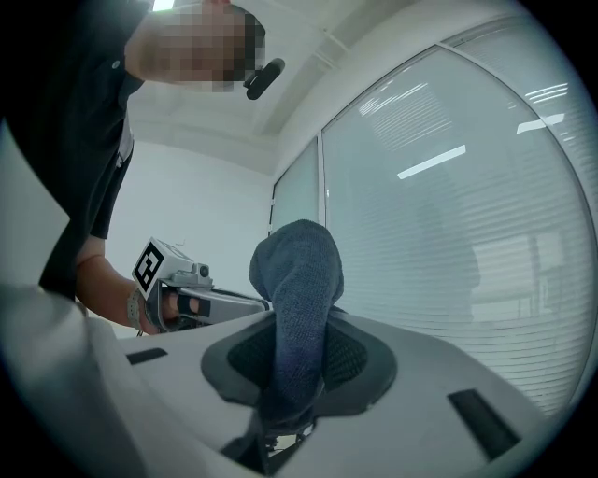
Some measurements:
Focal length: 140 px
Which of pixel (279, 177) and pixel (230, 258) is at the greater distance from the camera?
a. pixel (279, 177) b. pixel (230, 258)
a
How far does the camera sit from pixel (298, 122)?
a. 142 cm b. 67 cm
a
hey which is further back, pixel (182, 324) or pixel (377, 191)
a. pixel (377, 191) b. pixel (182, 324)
a
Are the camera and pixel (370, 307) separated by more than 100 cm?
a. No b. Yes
a
